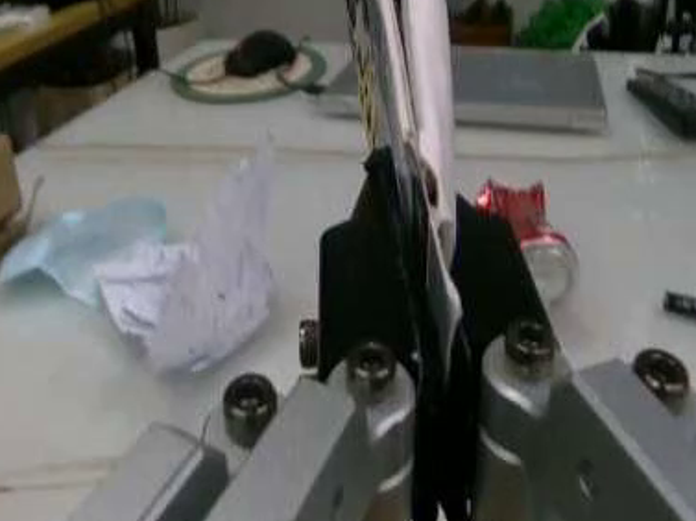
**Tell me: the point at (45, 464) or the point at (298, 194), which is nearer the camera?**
the point at (45, 464)

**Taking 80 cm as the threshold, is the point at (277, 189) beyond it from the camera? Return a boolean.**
false

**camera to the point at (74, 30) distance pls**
~132.4 cm

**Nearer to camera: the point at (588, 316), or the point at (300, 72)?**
the point at (588, 316)

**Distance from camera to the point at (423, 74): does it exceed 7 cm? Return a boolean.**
true

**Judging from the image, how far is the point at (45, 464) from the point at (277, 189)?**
~27.7 cm

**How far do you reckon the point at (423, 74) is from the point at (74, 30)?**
~141.4 cm

